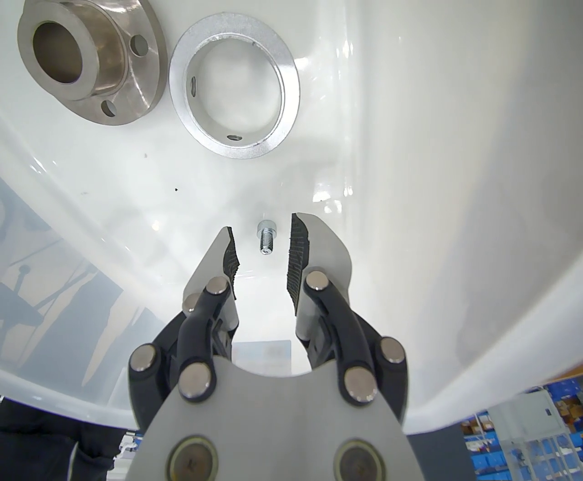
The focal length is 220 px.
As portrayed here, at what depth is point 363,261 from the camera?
0.16 m

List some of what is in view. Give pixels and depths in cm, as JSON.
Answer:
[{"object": "tray", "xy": [410, 181], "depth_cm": 11.8}]

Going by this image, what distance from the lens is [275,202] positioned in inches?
5.07

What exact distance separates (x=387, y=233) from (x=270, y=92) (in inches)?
4.30

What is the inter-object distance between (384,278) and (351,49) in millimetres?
156

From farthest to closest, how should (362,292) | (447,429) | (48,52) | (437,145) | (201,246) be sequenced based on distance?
(447,429)
(362,292)
(201,246)
(437,145)
(48,52)

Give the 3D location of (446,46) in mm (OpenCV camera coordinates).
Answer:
(64, -72, 79)

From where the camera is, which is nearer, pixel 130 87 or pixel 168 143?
pixel 130 87

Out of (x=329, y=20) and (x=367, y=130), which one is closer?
(x=329, y=20)

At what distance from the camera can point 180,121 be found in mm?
99

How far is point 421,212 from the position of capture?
13.2cm

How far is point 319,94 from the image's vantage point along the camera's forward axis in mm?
92

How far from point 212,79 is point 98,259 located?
0.17 m

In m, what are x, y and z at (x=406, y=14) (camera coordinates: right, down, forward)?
(0.045, -0.078, 0.073)

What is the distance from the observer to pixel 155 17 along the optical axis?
74mm

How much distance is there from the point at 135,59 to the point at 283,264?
0.14 m

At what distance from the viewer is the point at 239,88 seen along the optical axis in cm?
9.1

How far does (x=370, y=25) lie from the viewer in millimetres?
76
